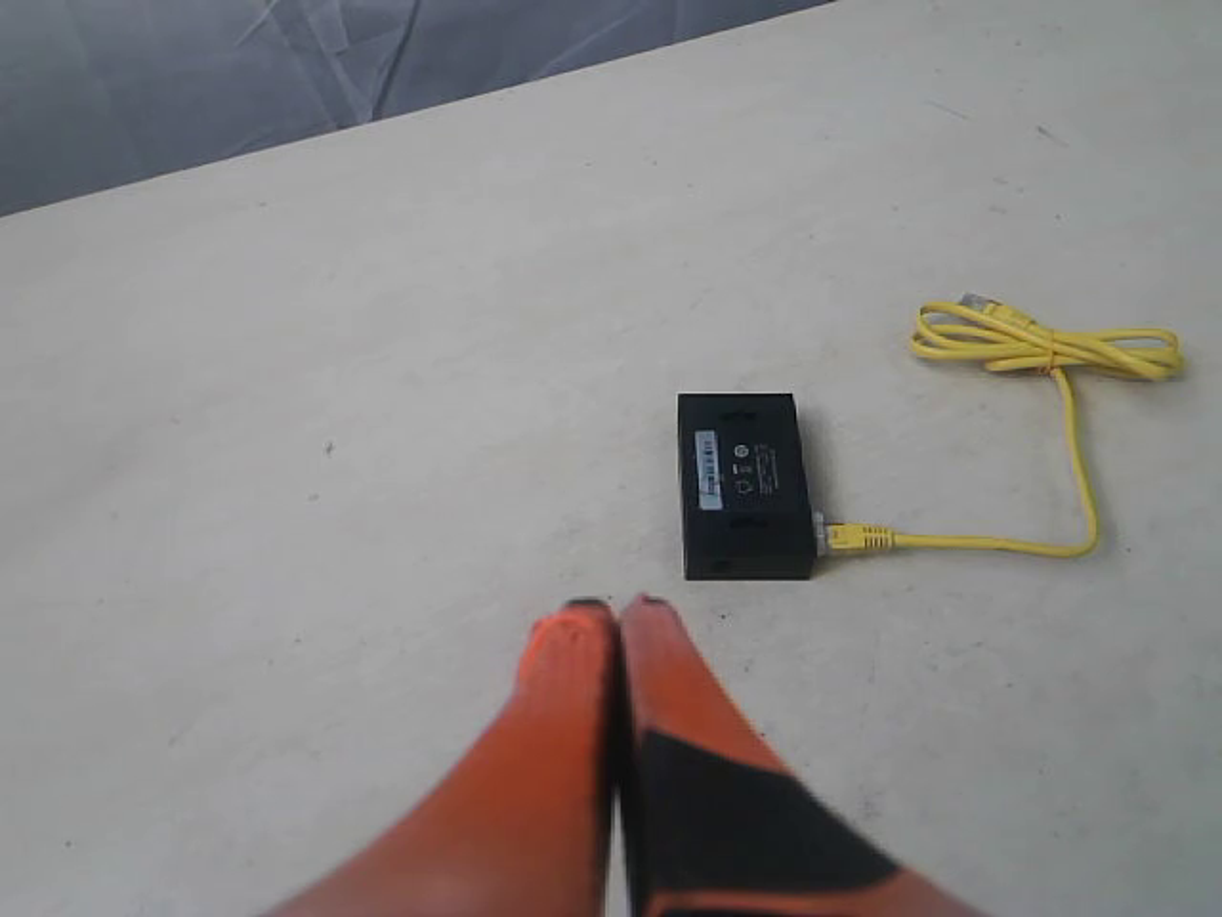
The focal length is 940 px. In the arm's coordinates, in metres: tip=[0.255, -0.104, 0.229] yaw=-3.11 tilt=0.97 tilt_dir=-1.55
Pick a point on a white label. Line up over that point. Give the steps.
White label: pixel (707, 438)
Spot straight below the gripper: below the image
Error right in the image: about 0.048 m
Error up in the image: about 0.190 m
Image right, in the arm's axes = (cos(yaw), sin(yaw)) = (cos(-3.11), sin(-3.11)) = (-1.000, -0.032)
Image up, in the arm's axes = (-sin(yaw), cos(yaw)) = (0.032, -1.000)
Move = error right * image right + error up * image up = 0.048 * (-1.000, -0.032) + 0.190 * (0.032, -1.000) = (-0.042, -0.192) m
Goal = tip + move = (0.255, -0.104) + (-0.042, -0.192) = (0.213, -0.296) m
Distance to move = sqrt((-0.042)^2 + (-0.192)^2) = 0.197 m
Lined up to begin with (within 0.02 m)? 0.197 >= 0.02, so no
